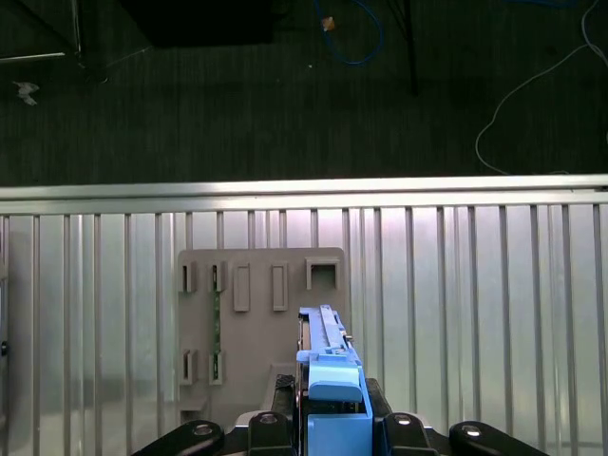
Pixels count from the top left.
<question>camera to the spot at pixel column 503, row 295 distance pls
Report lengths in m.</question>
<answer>0.472 m.</answer>
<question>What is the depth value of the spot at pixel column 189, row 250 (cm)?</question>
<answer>46.7 cm.</answer>
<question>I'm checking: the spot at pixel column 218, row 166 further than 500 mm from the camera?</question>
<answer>Yep.</answer>
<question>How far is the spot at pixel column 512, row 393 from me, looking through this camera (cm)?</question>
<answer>46.8 cm.</answer>
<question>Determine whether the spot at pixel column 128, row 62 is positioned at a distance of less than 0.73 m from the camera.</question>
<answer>Nope.</answer>
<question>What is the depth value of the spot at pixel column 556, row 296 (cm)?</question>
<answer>47.2 cm.</answer>
